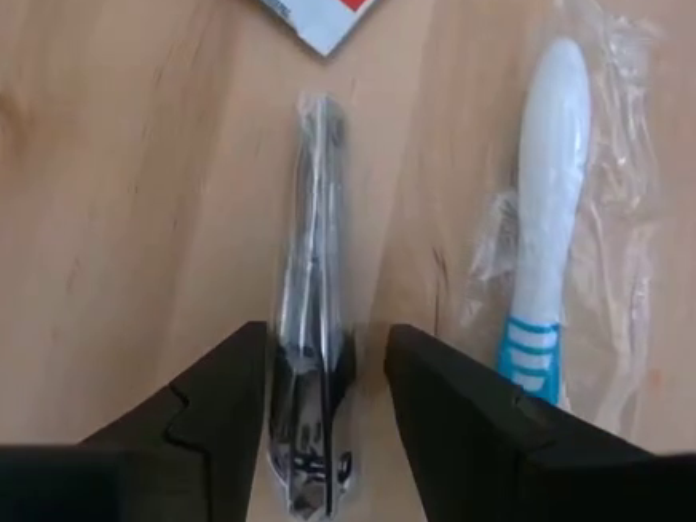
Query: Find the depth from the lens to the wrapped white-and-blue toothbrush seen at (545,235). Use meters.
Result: Approx. 0.113 m.
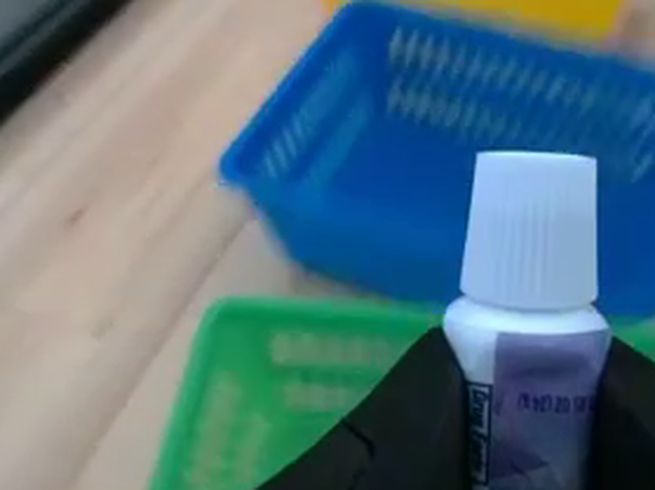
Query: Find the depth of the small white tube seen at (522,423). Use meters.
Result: Approx. 0.090 m.
